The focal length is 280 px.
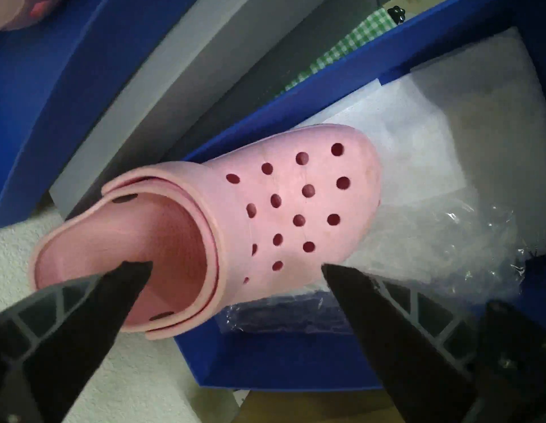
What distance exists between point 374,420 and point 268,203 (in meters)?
0.152

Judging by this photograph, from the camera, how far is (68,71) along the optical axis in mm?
89

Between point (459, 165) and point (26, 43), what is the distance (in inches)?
12.19

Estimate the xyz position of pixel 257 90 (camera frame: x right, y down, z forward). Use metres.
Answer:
(-0.009, -0.083, 0.184)

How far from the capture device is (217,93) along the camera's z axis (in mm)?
146

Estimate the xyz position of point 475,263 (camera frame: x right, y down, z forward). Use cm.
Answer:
(13.2, 3.4, 17.5)

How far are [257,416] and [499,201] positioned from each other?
0.241 metres

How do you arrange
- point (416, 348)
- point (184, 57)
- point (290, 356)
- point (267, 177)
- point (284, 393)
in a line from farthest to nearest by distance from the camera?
point (284, 393) > point (290, 356) > point (267, 177) > point (184, 57) > point (416, 348)

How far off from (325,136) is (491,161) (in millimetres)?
106

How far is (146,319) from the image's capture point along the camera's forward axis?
0.532 ft

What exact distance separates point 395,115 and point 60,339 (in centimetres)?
20.7

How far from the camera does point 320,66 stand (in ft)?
0.653

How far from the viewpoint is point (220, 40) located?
0.106 metres

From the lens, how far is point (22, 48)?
0.149 m

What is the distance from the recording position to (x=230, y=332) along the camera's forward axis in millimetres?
249

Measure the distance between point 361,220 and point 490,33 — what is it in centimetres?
14.2

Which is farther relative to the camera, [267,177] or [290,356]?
[290,356]

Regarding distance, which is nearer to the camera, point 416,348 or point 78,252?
point 416,348

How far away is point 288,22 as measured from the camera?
0.400 ft

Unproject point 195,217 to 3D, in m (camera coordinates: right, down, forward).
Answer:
(-0.035, 0.003, 0.123)

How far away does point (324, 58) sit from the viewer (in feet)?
0.639

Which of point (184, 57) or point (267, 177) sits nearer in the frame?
point (184, 57)

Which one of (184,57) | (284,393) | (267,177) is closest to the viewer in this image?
(184,57)
